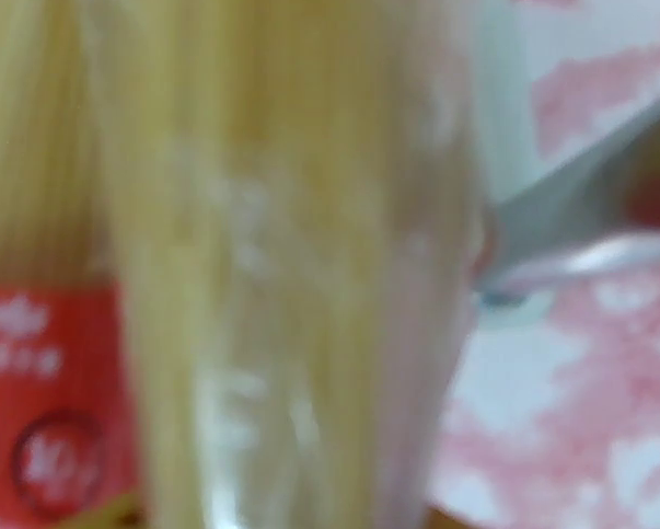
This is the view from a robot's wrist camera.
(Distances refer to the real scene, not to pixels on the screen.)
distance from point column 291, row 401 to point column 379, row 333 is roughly 7 mm
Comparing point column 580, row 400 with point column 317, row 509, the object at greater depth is point column 580, row 400.
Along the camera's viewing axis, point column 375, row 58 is 45 mm out.
